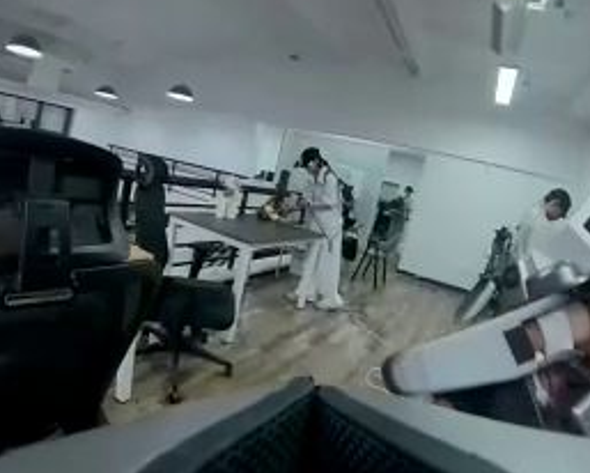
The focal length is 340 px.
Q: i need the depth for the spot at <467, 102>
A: 202.0 inches
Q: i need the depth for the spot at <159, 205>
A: 72.4 inches
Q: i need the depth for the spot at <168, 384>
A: 71.2 inches
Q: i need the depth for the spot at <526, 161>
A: 185.0 inches
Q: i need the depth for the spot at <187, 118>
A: 235.7 inches
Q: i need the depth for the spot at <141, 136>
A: 239.9 inches
